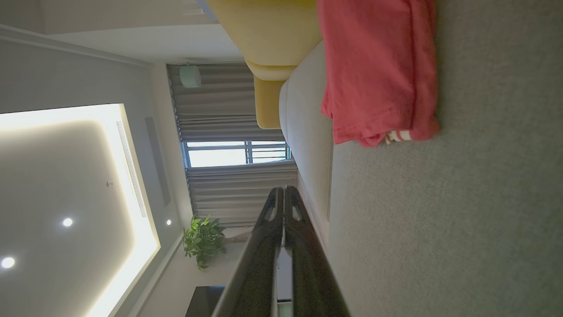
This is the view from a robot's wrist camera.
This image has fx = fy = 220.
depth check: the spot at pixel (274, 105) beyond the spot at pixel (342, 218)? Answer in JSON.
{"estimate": true}
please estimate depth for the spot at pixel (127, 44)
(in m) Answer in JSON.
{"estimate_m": 1.99}
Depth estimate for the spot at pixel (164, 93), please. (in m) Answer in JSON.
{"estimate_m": 3.36}
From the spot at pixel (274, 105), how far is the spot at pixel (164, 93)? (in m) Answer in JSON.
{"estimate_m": 1.89}
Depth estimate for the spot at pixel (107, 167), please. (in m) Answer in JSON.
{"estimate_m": 2.27}
